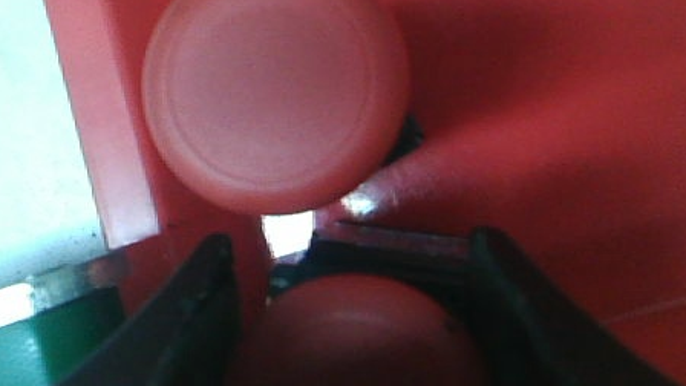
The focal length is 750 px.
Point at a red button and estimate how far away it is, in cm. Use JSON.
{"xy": [277, 66], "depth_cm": 10.6}
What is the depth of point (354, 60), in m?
0.10
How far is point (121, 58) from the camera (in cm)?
15.8
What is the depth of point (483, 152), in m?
0.18
